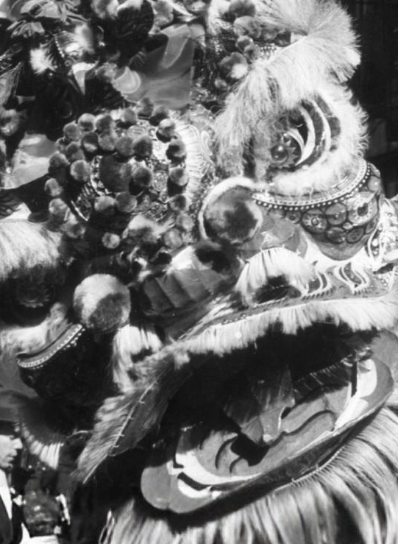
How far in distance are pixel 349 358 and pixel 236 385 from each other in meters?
0.23

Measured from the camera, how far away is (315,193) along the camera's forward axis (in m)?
3.10

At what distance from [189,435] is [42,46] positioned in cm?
85

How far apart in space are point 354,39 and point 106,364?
0.86 m

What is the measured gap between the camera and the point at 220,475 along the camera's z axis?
9.84ft

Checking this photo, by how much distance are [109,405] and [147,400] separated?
0.15 metres

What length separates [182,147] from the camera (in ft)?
10.0

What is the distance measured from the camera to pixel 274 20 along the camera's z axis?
125 inches

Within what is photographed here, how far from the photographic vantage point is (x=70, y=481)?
3322 millimetres

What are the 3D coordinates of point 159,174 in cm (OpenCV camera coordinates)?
(-8, -19, 306)

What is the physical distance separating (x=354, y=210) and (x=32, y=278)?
67 cm

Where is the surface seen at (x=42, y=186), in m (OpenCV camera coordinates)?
(-0.33, -0.18, 3.22)

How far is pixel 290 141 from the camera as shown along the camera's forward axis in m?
3.11

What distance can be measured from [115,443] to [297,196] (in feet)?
2.00

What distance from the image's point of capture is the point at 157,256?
10.1ft

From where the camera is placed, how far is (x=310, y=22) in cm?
323

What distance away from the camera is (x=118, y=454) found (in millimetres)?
3101

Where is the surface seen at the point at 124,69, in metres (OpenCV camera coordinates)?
(-0.15, -0.41, 3.14)
